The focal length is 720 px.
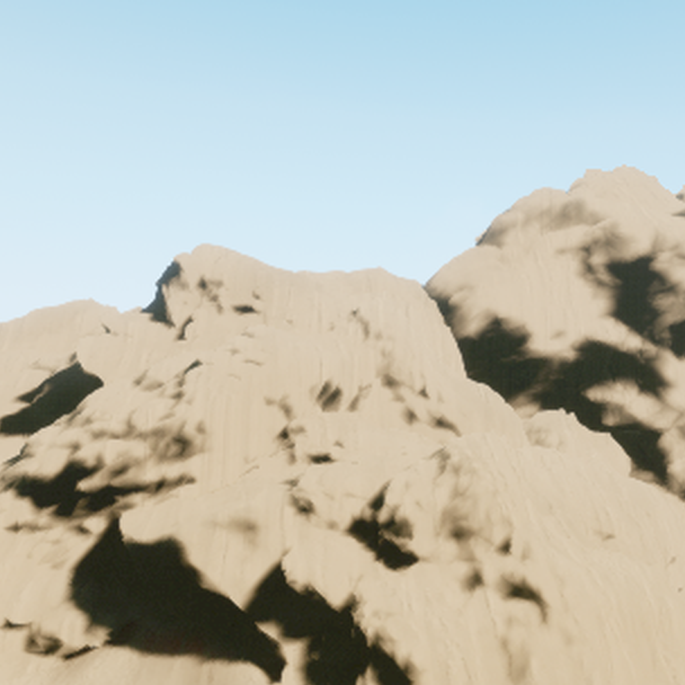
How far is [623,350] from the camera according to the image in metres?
75.5

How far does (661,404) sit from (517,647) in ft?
166

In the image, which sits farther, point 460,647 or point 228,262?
point 228,262

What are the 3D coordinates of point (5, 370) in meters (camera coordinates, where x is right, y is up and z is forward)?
(-28.58, -2.70, 66.97)

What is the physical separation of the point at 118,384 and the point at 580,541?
34.1m

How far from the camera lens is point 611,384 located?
75.3 metres

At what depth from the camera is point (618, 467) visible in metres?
67.9

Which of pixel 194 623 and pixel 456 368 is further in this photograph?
pixel 456 368

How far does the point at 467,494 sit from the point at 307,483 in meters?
9.91

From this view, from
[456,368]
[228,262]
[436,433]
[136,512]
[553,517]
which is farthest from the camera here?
[456,368]

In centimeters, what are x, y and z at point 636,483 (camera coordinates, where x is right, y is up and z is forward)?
(2499, -1213, 5806)

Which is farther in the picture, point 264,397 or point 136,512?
point 264,397

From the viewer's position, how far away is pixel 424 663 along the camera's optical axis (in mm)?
30386

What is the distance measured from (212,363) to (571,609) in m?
31.2

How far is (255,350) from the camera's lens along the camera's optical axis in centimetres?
5393

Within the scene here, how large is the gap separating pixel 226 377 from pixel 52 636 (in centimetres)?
1851

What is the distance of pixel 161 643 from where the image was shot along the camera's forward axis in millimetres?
41575

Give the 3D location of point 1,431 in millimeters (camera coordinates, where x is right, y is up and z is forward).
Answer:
(-26030, -7161, 60175)

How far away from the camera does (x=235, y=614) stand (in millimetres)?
40198

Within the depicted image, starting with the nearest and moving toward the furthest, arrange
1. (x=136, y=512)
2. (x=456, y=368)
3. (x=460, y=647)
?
(x=460, y=647) → (x=136, y=512) → (x=456, y=368)

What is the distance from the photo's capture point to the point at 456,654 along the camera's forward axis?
3039 centimetres

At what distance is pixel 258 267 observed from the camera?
2667 inches

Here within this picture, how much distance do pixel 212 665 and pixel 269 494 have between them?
9.54 metres
